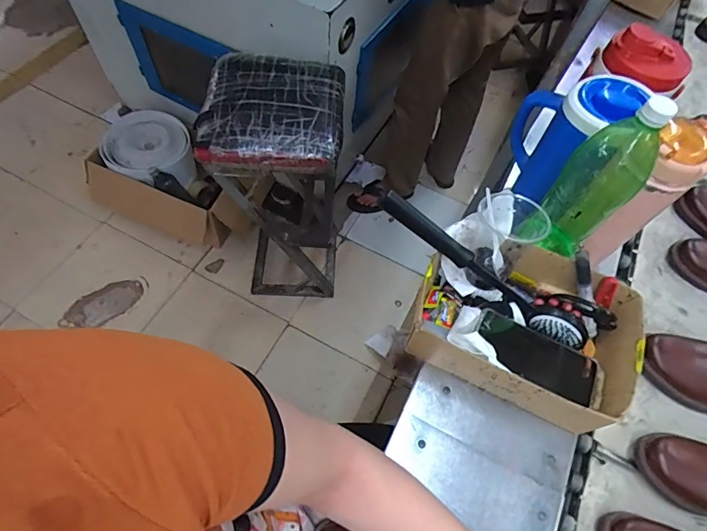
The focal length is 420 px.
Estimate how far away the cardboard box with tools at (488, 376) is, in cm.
60.8
